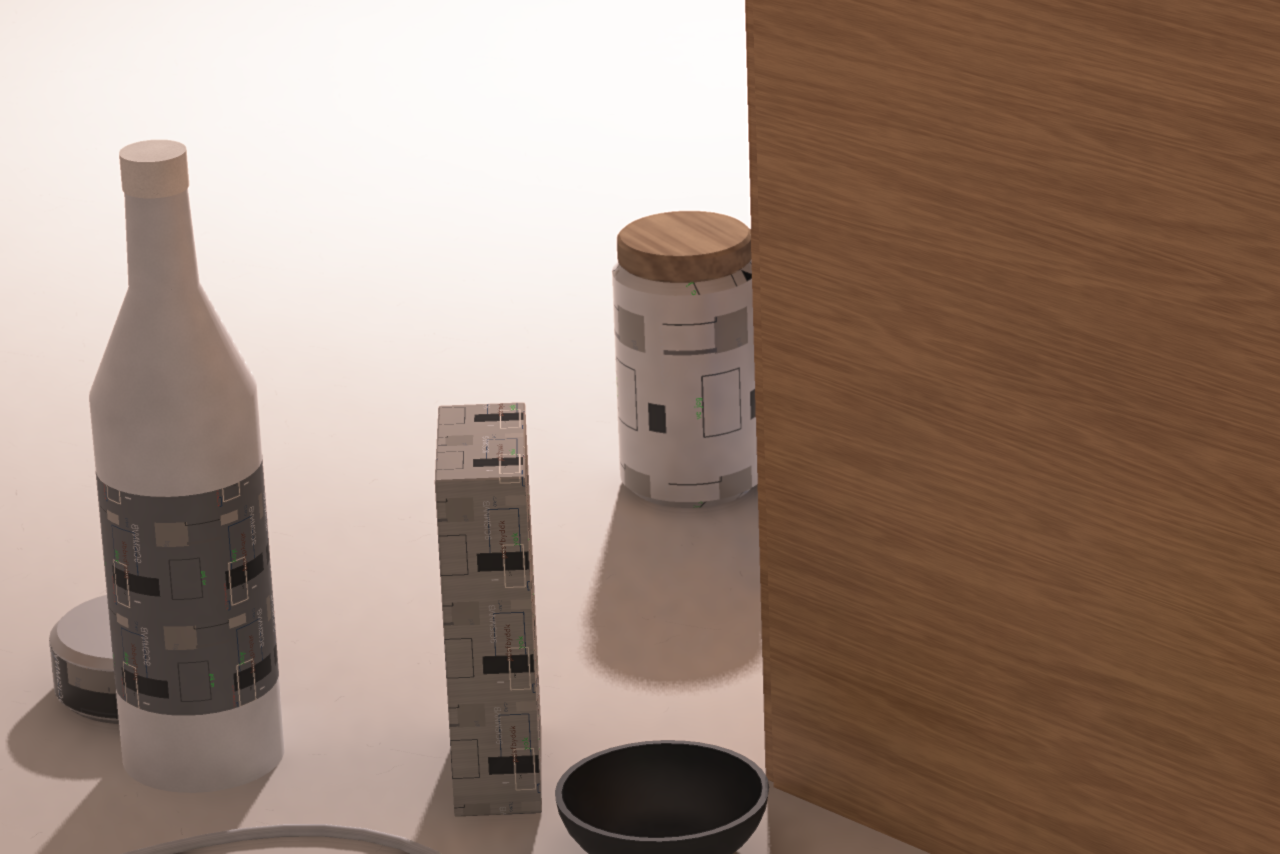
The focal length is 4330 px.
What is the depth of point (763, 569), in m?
1.952
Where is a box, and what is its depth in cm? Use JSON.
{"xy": [488, 608], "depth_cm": 193.1}
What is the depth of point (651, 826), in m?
1.949
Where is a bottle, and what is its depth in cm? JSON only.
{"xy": [182, 509], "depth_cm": 194.7}
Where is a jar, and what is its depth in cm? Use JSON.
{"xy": [685, 358], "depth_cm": 223.8}
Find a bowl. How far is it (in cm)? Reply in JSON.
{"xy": [662, 799], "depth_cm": 196.1}
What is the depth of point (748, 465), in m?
2.277
